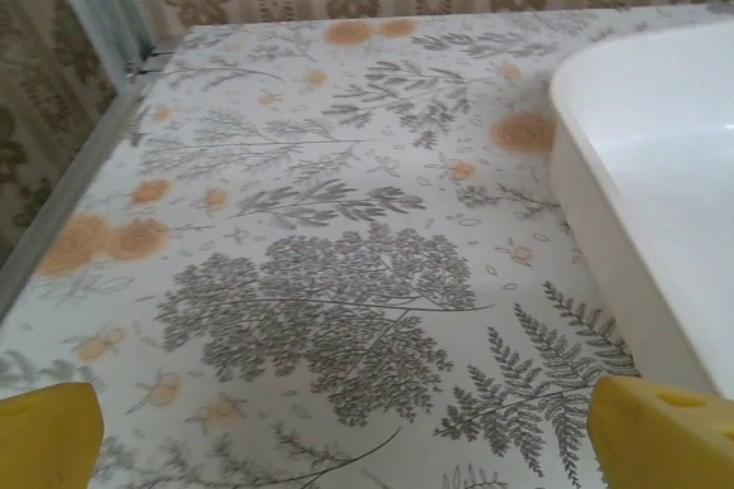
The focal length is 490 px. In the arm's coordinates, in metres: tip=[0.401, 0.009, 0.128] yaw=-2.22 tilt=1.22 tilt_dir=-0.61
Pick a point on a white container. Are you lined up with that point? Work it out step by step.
White container: at (642, 161)
Going straight down, the gripper lands: below the image
Error right in the image ≈ 0.158 m
Error up in the image ≈ 0.170 m
Image right, in the arm's axes = (cos(yaw), sin(yaw)) = (cos(-2.22), sin(-2.22)) = (-0.605, -0.797)
Image up, in the arm's axes = (-sin(yaw), cos(yaw)) = (0.797, -0.605)
Move = error right · image right + error up · image up = 0.158 · (-0.605, -0.797) + 0.170 · (0.797, -0.605) = (0.040, -0.229) m
Target = tip + move = (0.401, 0.009) + (0.040, -0.229) = (0.441, -0.220) m
Length of the move = √(0.040² + (-0.229)²) = 0.232 m
Lined up (within 0.02 m)? 0.232 ≥ 0.02, so no
